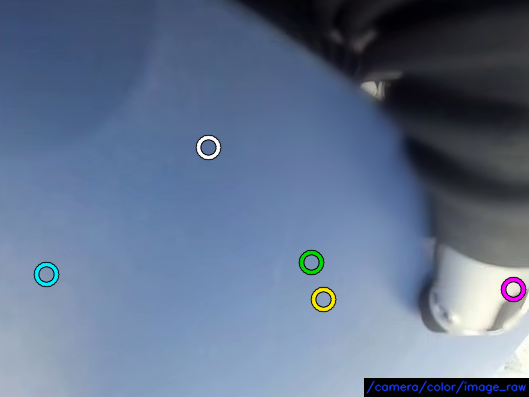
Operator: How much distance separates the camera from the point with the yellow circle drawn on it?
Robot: Estimated at 92mm.
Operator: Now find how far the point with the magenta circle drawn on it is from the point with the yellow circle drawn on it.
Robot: Looks like 57mm.
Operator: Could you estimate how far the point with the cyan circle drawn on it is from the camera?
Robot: The camera is 67mm from the point with the cyan circle drawn on it.
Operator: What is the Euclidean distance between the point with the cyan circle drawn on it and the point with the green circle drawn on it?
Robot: About 59mm, straight-line.
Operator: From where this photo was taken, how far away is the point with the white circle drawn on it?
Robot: I'd estimate 71mm.
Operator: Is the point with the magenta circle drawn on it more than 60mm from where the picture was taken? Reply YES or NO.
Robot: YES
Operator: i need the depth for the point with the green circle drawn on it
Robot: Close to 88mm.
